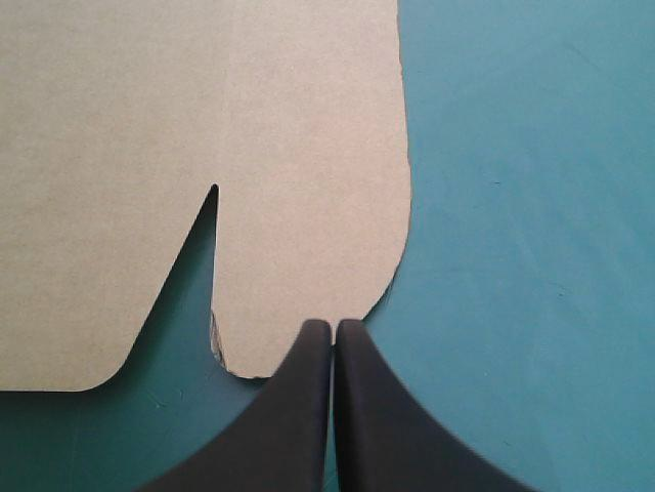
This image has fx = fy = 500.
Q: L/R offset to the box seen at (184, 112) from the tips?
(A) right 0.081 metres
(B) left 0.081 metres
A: B
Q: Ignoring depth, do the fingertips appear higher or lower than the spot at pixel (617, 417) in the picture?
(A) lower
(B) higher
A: B
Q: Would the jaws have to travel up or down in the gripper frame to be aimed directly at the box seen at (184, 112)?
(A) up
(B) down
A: A
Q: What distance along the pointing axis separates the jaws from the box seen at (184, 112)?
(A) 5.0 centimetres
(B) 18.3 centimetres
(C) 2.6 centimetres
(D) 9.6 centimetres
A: B
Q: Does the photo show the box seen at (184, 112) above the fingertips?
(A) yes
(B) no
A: A
